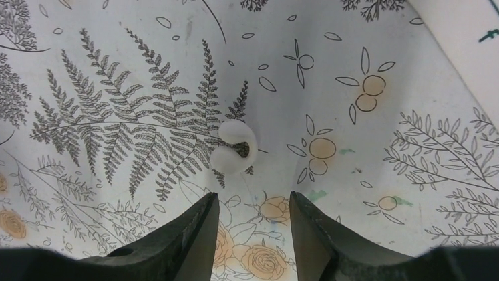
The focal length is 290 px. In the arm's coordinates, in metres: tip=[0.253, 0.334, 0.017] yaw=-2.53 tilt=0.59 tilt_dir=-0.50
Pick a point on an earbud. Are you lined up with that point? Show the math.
Earbud: pixel (228, 162)
Spot straight below the gripper: (260, 189)
Gap right in the picture ≈ -0.018 m
Gap up in the picture ≈ 0.014 m
Picture right, in the arm's axes = (cos(yaw), sin(yaw)) = (cos(-2.53), sin(-2.53)) = (-0.819, -0.574)
Picture up, in the arm's axes = (-sin(yaw), cos(yaw)) = (0.574, -0.819)
Move = gap right * picture right + gap up * picture up = -0.018 * (-0.819, -0.574) + 0.014 * (0.574, -0.819) = (0.023, -0.001) m
Target = tip + move = (0.253, 0.334) + (0.023, -0.001) = (0.276, 0.333) m
Distance to move = sqrt(0.023^2 + (-0.001)^2) = 0.023 m
Lined up (within 0.02 m)? 0.023 >= 0.02, so no
